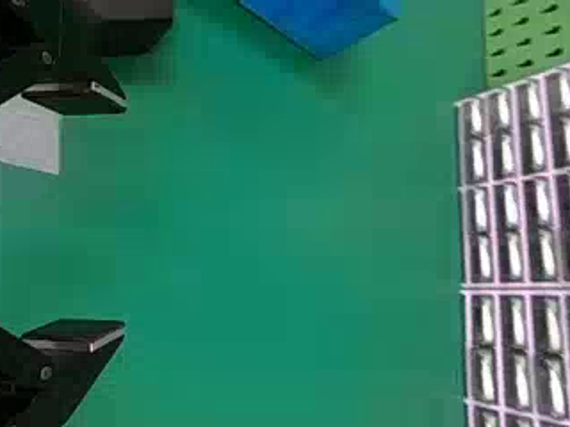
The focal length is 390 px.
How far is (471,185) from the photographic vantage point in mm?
623

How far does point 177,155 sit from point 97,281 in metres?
0.110

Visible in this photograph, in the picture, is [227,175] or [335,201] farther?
[335,201]

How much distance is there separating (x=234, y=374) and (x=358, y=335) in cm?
16.7

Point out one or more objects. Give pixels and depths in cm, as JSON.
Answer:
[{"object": "bin", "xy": [321, 22], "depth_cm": 37.4}, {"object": "nut", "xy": [129, 27], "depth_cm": 24.5}]

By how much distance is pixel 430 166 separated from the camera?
0.585 metres

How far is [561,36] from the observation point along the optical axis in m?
0.707

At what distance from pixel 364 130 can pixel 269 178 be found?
0.579 feet

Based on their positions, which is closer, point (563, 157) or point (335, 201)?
point (335, 201)

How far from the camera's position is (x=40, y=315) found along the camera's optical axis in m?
0.229

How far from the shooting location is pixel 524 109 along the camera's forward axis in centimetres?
58.1

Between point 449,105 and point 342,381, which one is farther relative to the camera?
point 449,105

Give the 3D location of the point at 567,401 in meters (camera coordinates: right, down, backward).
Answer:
(0.355, 0.237, -0.466)

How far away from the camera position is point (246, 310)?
32.8 cm

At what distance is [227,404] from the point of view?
0.994 feet

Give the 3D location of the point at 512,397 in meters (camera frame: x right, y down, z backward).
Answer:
(0.312, 0.254, -0.513)

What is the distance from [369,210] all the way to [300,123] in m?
0.140

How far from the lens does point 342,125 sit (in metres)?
0.451
